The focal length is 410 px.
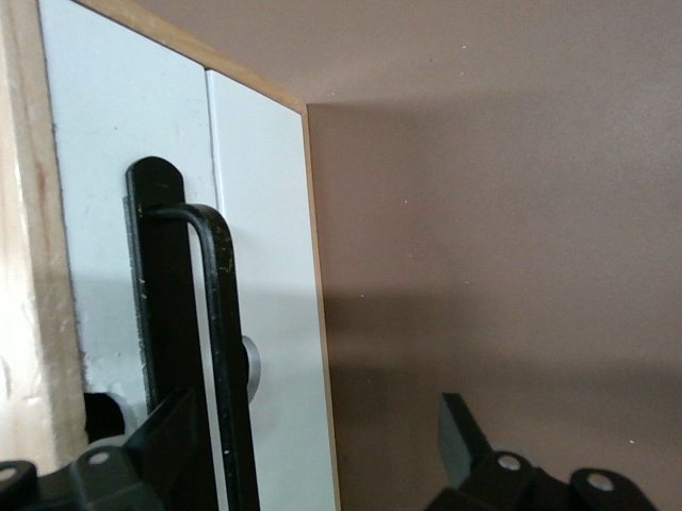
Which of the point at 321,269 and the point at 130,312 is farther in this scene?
the point at 321,269

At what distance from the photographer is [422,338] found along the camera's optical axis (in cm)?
29.5

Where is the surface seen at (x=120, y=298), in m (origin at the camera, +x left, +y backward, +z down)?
(0.085, -0.157, 0.015)

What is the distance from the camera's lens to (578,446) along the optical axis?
0.855ft

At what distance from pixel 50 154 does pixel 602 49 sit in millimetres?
285

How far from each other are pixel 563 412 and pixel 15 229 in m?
0.298

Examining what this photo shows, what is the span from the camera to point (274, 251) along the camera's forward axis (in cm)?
26.1

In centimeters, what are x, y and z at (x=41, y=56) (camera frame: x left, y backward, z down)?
(9.9, -13.3, -6.6)

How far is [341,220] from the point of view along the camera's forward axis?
0.312 metres

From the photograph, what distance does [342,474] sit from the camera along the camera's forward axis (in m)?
0.327

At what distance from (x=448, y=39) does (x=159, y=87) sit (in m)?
0.191

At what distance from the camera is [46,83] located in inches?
5.29

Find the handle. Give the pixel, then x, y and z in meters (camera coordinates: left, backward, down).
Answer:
(218, 351), at (0.049, -0.162, 0.036)

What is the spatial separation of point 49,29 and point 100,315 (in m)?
0.099

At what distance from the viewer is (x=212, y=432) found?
183 mm

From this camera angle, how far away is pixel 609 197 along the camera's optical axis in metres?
0.245

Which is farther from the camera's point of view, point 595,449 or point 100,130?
point 595,449

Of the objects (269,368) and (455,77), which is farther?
(455,77)
